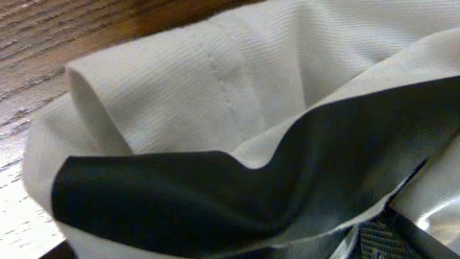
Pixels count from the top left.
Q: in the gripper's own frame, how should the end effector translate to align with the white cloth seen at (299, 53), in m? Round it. Right 0.01 meters / up 0.04 meters.
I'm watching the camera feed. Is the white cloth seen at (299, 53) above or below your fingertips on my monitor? Above.
